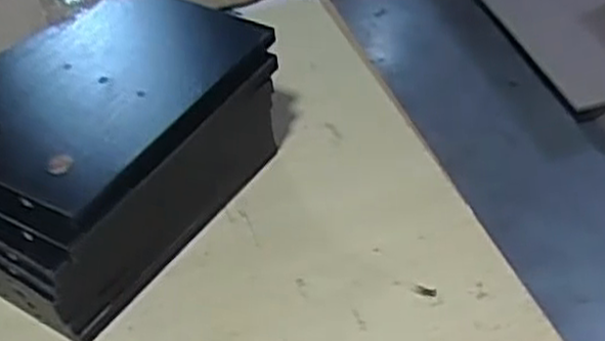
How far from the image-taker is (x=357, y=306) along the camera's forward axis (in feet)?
1.663

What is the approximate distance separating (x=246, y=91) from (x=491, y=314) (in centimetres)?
22.2

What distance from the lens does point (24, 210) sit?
0.470 meters

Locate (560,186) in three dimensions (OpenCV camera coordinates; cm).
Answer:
(51.6, 3.3, 154.9)

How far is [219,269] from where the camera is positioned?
0.538 meters

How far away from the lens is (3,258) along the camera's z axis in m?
0.484

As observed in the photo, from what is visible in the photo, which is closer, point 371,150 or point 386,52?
point 371,150

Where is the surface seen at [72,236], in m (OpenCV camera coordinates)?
(-0.129, 0.037, 0.456)

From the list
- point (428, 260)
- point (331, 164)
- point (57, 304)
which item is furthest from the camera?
point (331, 164)

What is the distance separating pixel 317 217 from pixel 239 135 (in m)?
0.082

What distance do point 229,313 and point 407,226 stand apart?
0.133 metres

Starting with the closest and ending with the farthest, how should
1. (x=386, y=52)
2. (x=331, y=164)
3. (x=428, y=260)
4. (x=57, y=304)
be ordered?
1. (x=57, y=304)
2. (x=428, y=260)
3. (x=331, y=164)
4. (x=386, y=52)

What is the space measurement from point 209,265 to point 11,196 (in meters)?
0.135

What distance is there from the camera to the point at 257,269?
541 mm

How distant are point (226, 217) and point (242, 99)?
0.087m

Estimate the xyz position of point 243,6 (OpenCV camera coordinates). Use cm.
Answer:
(-5.5, -15.3, 74.5)

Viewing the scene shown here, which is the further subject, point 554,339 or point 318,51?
point 318,51

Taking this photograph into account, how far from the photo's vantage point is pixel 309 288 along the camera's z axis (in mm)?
523

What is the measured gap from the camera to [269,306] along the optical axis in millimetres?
518

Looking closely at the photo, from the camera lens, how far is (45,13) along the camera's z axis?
0.779 meters

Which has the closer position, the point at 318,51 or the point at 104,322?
the point at 104,322

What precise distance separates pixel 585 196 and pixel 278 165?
1113 mm

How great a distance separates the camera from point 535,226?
4.973 feet
